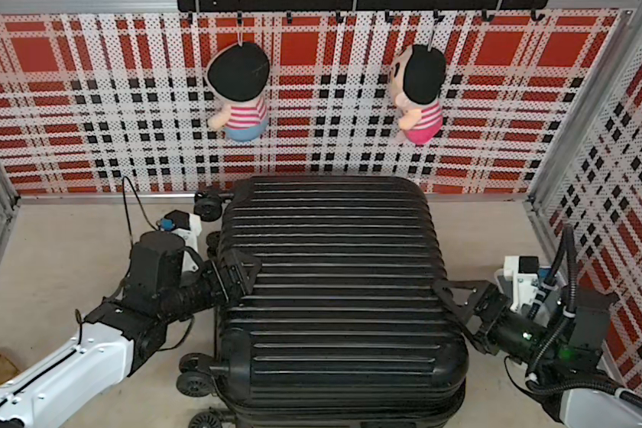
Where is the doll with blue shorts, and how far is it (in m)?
(238, 72), 0.941 m
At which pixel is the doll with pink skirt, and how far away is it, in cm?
(419, 72), 97.5 cm
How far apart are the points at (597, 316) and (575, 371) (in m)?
0.073
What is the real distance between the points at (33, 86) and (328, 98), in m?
0.568
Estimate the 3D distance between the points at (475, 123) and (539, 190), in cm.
23.3
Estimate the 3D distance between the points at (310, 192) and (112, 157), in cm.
49.6
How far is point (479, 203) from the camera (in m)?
1.270
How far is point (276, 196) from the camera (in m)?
0.942
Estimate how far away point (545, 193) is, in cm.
123.4
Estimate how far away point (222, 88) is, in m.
0.962
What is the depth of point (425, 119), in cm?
100.6
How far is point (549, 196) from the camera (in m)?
1.235
